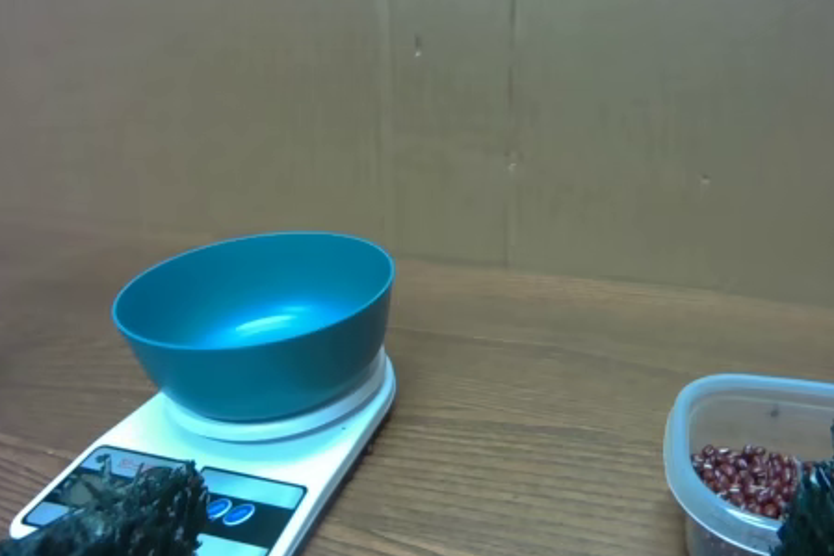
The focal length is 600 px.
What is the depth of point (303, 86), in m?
0.649
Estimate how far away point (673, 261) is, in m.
0.611
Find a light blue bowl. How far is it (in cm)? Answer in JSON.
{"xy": [253, 318], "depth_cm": 44.9}
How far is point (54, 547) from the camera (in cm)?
6.5
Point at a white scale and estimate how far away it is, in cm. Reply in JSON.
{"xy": [273, 465], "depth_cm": 34.3}
